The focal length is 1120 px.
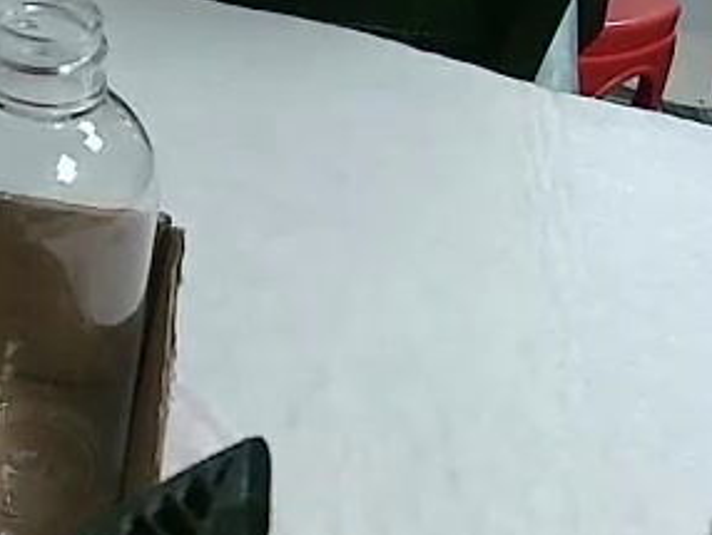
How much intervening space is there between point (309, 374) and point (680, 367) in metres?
0.111

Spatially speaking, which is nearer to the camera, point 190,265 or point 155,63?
point 190,265

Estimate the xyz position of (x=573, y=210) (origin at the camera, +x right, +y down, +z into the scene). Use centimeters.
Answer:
(7.2, -1.9, 37.3)

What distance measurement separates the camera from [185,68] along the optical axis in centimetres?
38.7

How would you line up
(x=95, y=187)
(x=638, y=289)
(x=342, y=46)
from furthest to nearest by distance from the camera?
(x=342, y=46) → (x=638, y=289) → (x=95, y=187)

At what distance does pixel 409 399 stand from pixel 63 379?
11.0 cm

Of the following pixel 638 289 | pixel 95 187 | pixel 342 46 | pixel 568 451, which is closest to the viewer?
pixel 95 187

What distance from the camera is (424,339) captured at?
308mm

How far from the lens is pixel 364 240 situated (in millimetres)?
336

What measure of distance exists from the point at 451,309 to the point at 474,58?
1.020ft

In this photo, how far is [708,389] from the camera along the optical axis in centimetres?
31.8

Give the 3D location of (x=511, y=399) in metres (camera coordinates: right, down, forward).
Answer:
(0.041, 0.035, 0.297)

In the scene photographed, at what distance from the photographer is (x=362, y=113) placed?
0.390 metres

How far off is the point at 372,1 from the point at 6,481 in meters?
0.402

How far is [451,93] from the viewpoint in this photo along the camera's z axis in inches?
16.26

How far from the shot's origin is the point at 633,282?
34.9cm

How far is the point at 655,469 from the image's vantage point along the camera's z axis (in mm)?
288

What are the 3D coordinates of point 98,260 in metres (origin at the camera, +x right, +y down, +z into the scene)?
(-0.043, -0.001, 0.187)

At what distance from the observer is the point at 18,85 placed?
0.171 m

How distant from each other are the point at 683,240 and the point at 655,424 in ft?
0.303

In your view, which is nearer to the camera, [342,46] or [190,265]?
[190,265]

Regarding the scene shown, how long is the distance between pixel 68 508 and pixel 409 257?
0.141 metres
